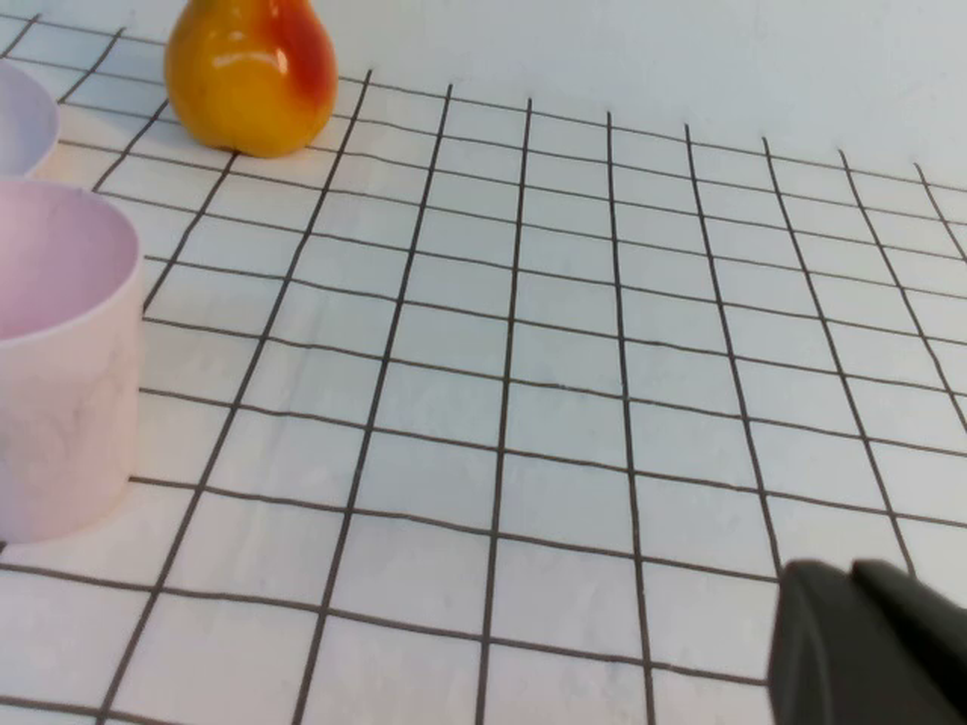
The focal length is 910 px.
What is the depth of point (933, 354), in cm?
42.5
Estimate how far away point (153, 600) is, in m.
0.26
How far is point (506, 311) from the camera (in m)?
0.40
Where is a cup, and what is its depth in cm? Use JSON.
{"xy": [53, 378], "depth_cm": 23.6}
